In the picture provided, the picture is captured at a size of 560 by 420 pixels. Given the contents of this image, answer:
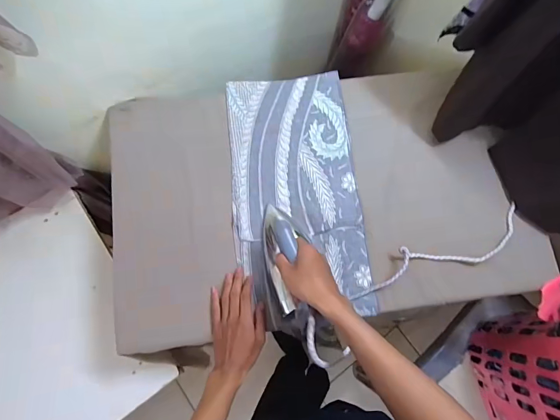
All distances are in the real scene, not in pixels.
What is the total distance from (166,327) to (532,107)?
0.761 meters

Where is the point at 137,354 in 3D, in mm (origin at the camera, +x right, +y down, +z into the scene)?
(-251, 255, 629)

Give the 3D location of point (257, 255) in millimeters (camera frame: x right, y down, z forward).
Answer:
(-40, 81, 627)

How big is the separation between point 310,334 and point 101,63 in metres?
0.604

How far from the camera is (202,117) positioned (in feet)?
2.618

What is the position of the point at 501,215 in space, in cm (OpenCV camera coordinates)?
(42.7, 1.1, 65.4)

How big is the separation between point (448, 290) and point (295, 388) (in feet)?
2.684

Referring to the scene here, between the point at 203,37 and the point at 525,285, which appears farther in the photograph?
the point at 203,37

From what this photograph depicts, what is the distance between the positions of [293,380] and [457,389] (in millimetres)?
548

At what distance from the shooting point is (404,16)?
0.812 metres

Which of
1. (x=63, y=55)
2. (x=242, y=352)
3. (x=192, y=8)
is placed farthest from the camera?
(x=192, y=8)

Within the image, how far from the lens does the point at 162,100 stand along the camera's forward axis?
0.736 metres

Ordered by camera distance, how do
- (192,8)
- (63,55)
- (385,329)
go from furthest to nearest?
(385,329) → (192,8) → (63,55)

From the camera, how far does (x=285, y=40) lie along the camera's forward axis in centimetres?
80.0

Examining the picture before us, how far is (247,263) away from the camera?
62.1 centimetres

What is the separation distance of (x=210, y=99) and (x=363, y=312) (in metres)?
0.560

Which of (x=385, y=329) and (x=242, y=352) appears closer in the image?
(x=242, y=352)

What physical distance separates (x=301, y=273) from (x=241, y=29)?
21.80 inches

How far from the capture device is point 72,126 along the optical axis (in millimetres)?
688

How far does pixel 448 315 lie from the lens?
3.959 ft

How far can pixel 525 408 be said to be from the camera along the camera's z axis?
674 millimetres

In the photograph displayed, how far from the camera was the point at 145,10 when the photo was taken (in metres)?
0.645

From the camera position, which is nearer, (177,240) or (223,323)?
(223,323)
